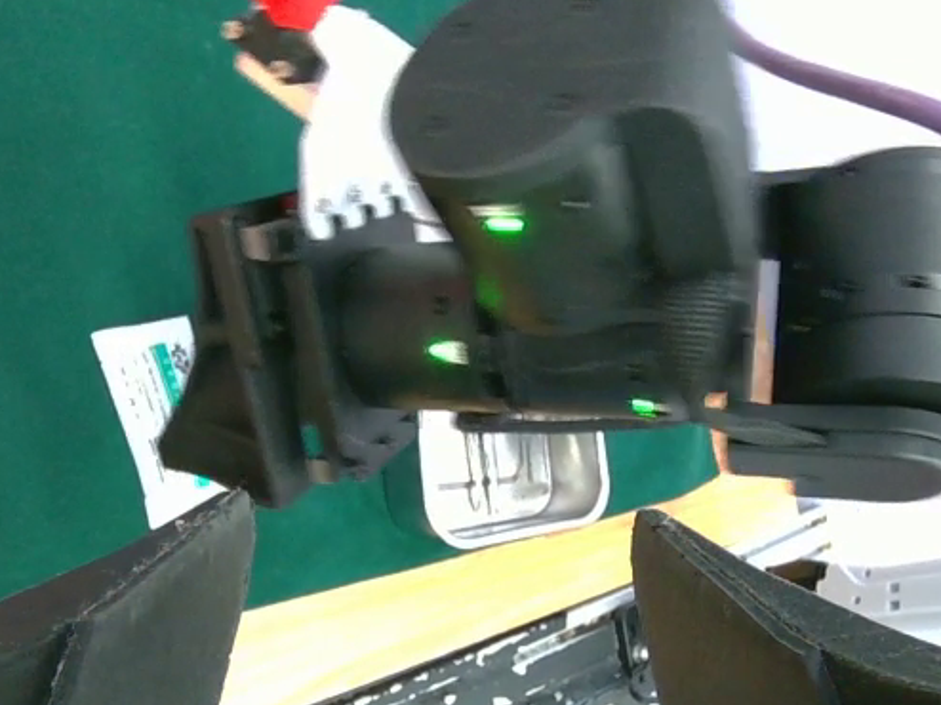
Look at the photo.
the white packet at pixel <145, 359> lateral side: Left
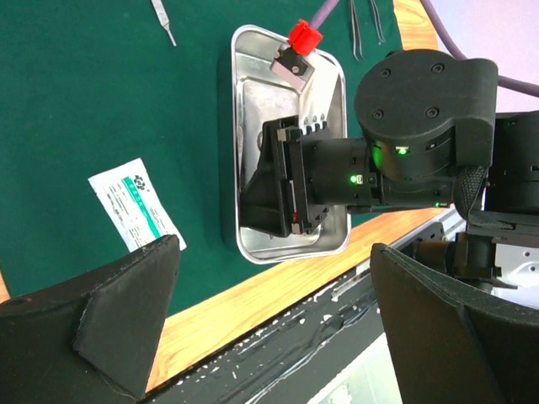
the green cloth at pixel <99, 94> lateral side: Left
